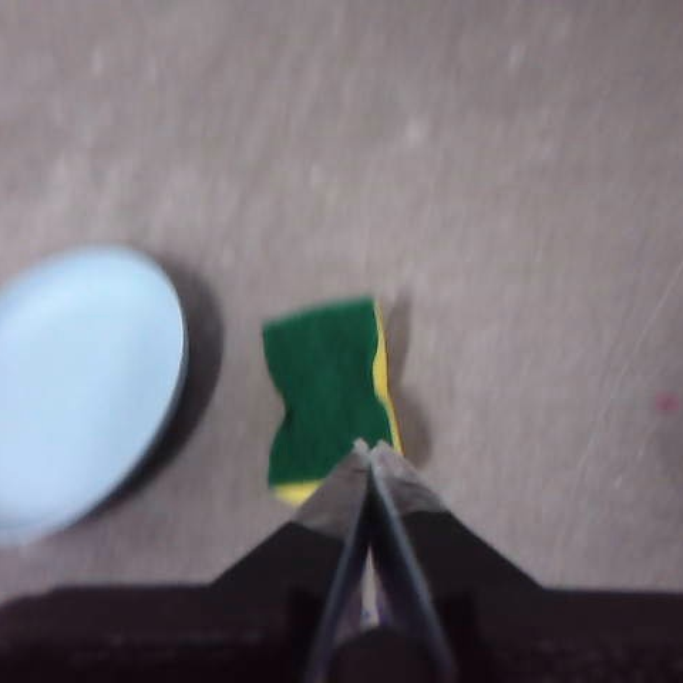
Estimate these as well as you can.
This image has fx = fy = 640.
Query: How far forward along the approach axis does the sponge near (326, 394) sit relative to the gripper's fingertips? Reply in plain English.
Result: 7.0 in.
Query: Please say whether the sponge near (326, 394) lies to the right of the robot's hand. (Y/N)
Result: N
